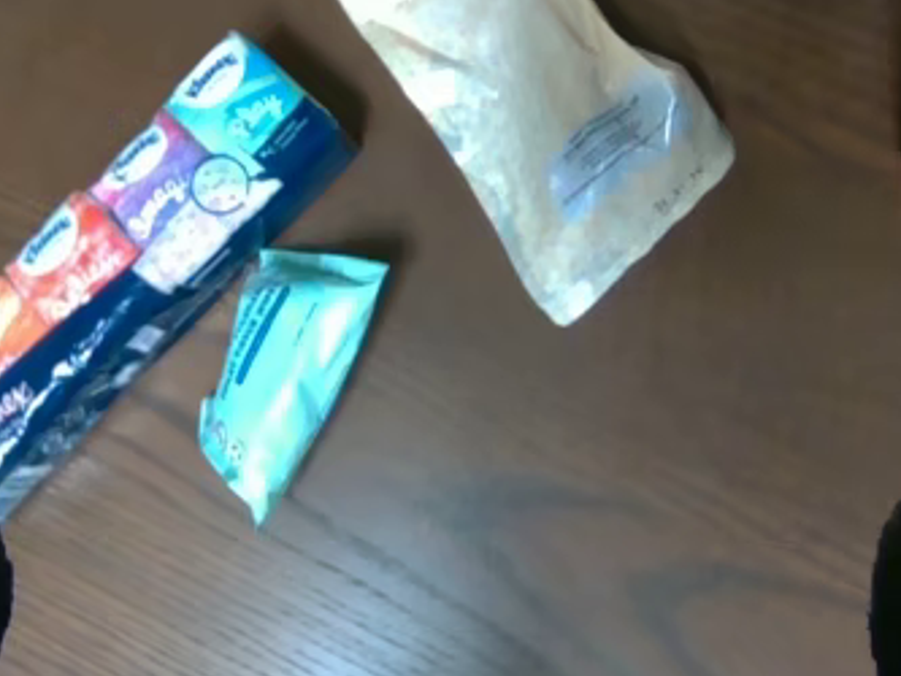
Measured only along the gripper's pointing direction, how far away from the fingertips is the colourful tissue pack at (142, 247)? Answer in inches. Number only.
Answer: 11.3
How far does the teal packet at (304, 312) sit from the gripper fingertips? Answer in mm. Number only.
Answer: 298
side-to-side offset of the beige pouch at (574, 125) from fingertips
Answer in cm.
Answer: right by 8.9
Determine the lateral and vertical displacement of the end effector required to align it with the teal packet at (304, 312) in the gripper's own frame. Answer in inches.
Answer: left by 1.2 and down by 4.9
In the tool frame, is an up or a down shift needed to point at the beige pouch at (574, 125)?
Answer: down
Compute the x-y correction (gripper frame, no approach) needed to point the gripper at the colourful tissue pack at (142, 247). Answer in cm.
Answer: left by 10.5 and down by 10.2
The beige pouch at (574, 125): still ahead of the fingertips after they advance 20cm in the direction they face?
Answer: Yes
